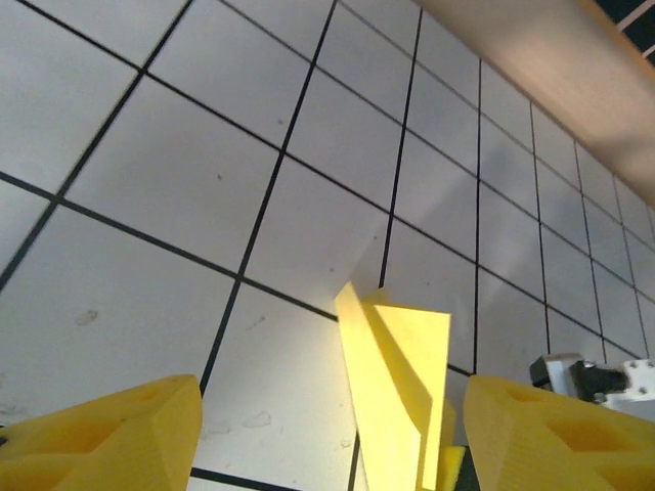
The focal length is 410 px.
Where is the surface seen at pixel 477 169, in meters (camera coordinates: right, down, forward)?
(0.156, -0.081, 0.414)

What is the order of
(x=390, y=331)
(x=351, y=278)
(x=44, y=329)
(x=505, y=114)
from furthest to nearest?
1. (x=505, y=114)
2. (x=351, y=278)
3. (x=390, y=331)
4. (x=44, y=329)

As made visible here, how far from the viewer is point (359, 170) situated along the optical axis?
320mm

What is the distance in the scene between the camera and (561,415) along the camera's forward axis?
0.235ft

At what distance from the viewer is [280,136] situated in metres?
0.29

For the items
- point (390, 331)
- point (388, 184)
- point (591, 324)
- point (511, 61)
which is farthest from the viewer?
point (511, 61)

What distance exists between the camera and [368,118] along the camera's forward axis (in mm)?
348

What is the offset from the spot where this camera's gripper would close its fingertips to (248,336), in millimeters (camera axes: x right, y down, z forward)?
(-45, 15, 133)

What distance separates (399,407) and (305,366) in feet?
0.20

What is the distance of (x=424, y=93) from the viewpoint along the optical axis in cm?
40.8

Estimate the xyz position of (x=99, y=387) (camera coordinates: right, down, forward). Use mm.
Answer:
(-102, 63, 181)

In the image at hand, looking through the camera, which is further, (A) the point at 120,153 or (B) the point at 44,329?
(A) the point at 120,153

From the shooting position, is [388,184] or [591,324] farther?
[591,324]

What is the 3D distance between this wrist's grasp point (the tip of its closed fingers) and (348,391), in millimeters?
164

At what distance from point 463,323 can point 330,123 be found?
19.2 cm

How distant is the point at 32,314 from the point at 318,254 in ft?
0.52

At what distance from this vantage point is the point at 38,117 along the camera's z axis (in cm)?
20.6

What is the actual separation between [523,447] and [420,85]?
0.40 metres

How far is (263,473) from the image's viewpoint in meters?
0.21

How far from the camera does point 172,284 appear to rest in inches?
8.41

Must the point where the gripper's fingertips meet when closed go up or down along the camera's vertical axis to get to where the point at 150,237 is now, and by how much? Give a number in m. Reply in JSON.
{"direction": "up", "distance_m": 0.040}

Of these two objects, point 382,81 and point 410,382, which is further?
point 382,81

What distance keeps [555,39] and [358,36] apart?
28.3 centimetres

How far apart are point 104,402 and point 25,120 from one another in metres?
0.19

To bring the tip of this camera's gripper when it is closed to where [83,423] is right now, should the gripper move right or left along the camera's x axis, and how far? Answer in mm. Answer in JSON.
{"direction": "left", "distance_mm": 45}

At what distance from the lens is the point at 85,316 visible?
0.19 m

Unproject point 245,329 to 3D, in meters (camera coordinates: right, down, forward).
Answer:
(-0.045, 0.046, 0.227)
